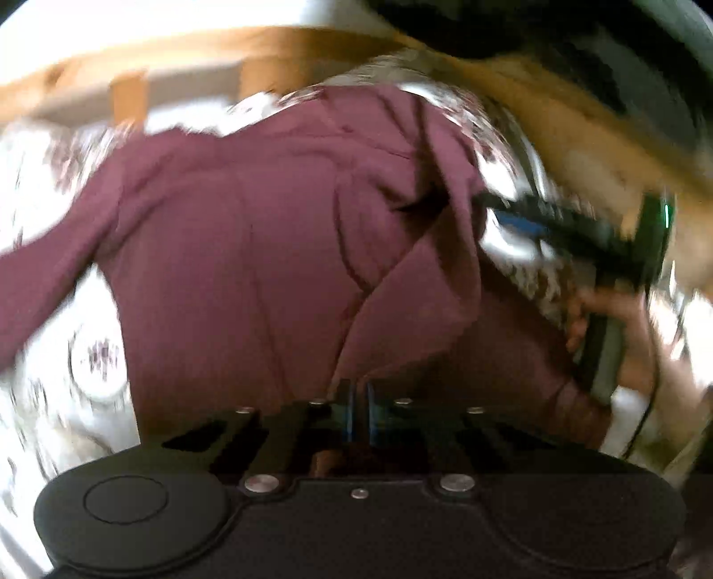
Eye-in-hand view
Pick the farther one: the spot at (623, 187) or the white floral bedspread located at (89, 369).
Answer: The spot at (623, 187) is further.
Pick the farther one: the spot at (112, 293) or the spot at (531, 143).
Answer: The spot at (531, 143) is further.
Pick the farther one: the spot at (596, 90) or the spot at (101, 226).
Answer: The spot at (596, 90) is further.
i need the depth for the spot at (154, 208)
Answer: Estimated at 22.2 cm.
